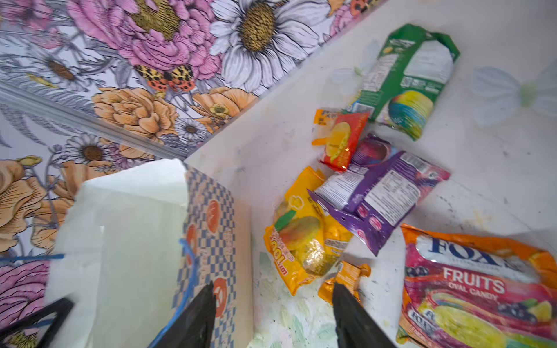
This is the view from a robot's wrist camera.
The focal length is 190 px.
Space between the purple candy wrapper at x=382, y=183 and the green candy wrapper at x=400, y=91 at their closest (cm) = 2cm
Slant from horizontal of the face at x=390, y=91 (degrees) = 11°
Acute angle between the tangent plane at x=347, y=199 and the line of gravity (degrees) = 82°
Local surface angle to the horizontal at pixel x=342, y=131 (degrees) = 20°
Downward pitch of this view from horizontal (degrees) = 46°
